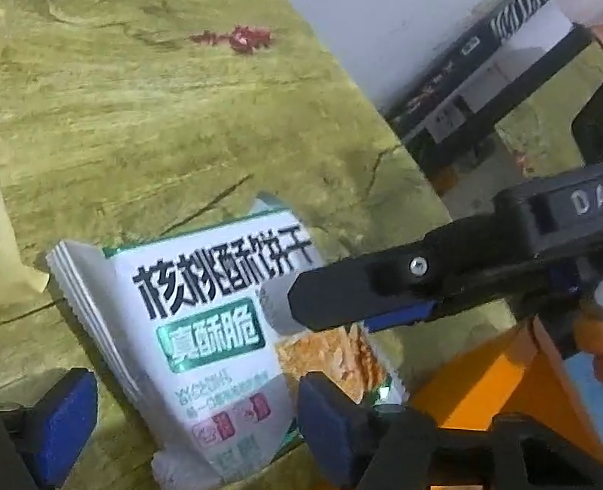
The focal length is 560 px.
Question: The surface at [519, 240] to the yellow-green table at [122, 95], how far?
A) 182 mm
B) 106 mm
C) 312 mm
D) 534 mm
Answer: A) 182 mm

Question: The yellow-green table at [122, 95] is further than the surface at [21, 315] by how much?
A) 75 mm
B) 41 mm
Answer: A) 75 mm

Question: What is the distance between the camera and the orange box at [498, 395]?
A) 816 mm
B) 205 mm
C) 325 mm
D) 515 mm
Answer: B) 205 mm

